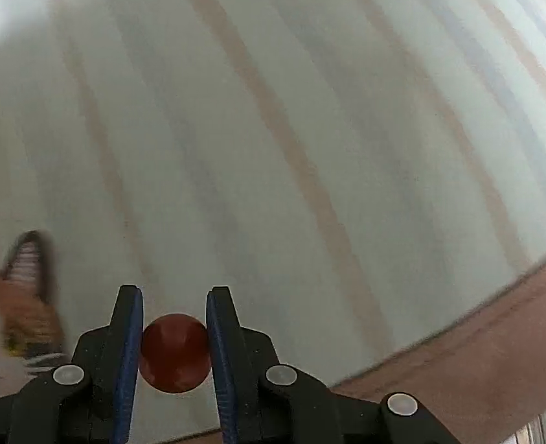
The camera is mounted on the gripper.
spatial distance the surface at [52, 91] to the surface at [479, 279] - 26 cm
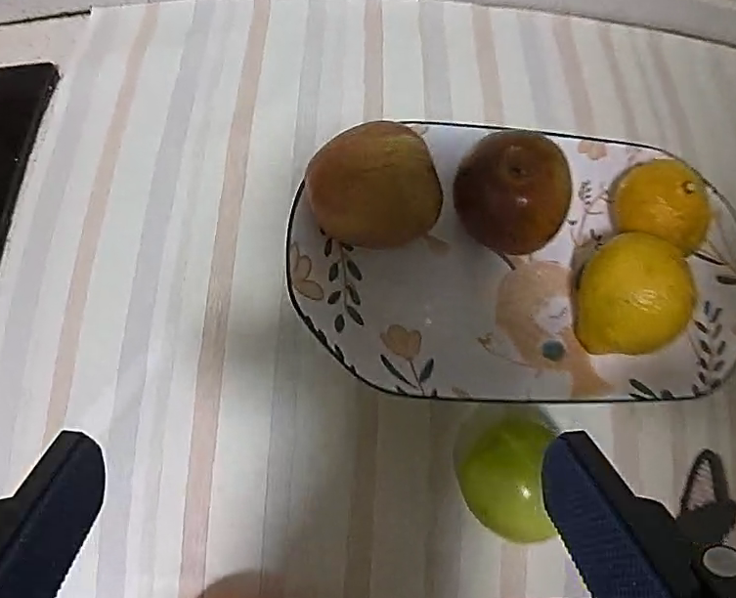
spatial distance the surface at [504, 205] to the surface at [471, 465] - 13 cm
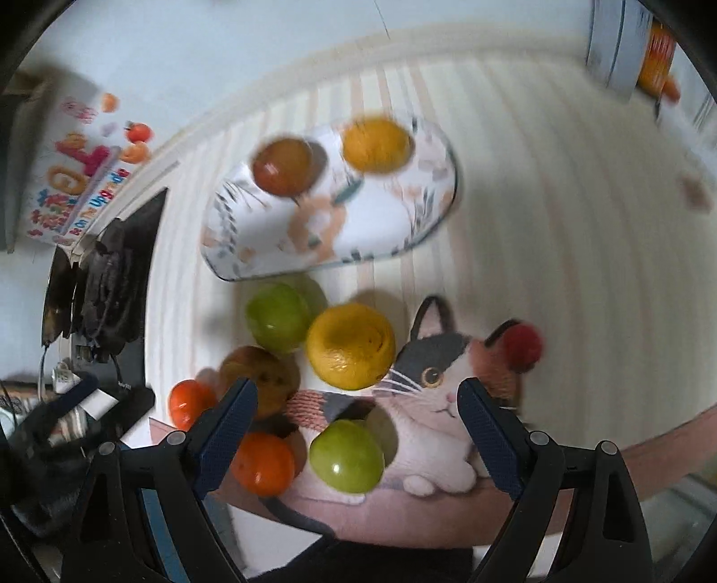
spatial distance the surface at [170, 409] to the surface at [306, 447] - 16 cm
